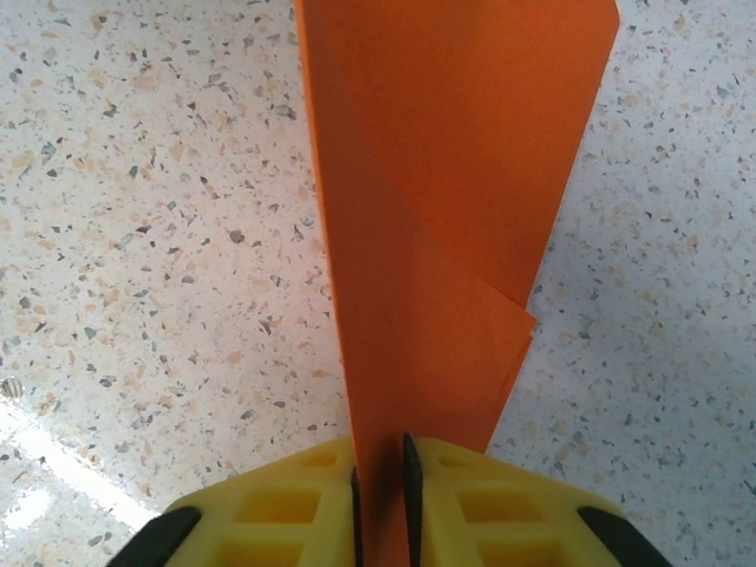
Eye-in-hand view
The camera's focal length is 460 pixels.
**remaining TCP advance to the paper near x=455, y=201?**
58 millimetres

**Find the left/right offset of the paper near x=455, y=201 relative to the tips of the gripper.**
right: 19 millimetres

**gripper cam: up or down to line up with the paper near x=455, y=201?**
up

